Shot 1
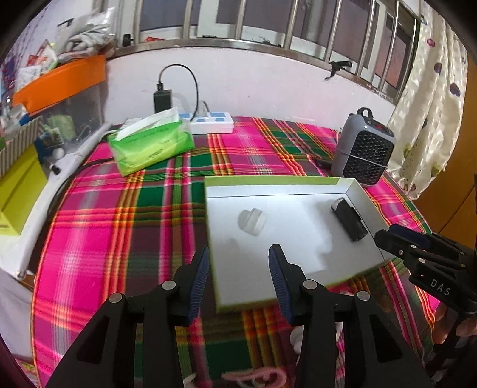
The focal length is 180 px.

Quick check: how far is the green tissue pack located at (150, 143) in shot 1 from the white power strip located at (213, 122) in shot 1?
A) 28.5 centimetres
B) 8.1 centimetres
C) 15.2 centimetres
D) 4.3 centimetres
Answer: C
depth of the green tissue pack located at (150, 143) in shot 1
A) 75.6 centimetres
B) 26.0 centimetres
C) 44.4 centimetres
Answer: B
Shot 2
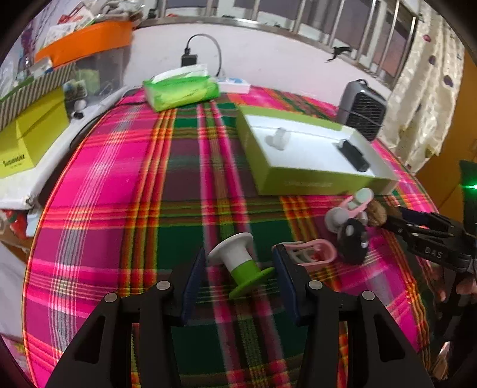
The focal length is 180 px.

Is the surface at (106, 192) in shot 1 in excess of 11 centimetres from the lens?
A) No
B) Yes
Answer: B
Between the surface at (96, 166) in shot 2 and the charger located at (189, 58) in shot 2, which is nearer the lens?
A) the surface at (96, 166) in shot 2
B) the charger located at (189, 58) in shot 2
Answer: A
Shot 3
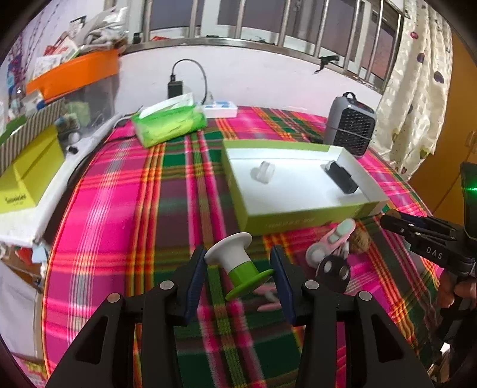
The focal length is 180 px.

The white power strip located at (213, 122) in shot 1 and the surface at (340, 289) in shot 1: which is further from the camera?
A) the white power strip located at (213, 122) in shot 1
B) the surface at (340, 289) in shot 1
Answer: A
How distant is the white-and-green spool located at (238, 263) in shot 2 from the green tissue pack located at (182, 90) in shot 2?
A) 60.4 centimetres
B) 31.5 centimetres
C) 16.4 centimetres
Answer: B
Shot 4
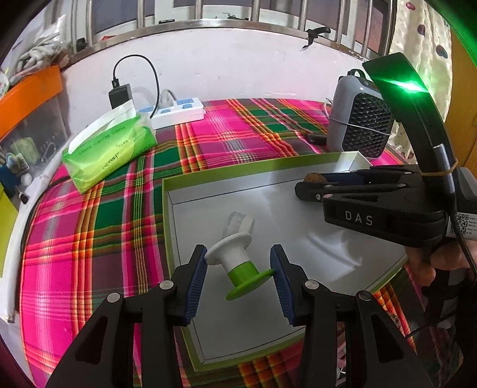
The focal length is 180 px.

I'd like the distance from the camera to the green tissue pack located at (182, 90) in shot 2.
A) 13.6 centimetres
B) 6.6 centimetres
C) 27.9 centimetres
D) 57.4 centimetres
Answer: C
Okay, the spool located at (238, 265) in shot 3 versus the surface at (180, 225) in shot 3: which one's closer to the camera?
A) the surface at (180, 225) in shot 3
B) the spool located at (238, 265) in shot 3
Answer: B
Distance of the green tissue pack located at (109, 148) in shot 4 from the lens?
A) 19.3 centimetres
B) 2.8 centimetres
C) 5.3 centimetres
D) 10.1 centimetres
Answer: A
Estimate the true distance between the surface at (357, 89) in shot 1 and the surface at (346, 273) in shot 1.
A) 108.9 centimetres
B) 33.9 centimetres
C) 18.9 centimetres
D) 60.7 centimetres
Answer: D
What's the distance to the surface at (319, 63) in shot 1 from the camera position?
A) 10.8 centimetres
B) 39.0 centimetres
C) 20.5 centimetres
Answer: B
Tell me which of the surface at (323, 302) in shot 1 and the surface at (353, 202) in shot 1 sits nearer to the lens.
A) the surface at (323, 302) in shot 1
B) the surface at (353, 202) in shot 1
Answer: A
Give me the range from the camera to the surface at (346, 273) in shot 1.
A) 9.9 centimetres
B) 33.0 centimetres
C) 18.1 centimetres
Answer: C
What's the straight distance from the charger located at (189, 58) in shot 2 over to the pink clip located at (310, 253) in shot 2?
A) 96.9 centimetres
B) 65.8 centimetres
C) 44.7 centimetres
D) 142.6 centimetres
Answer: C
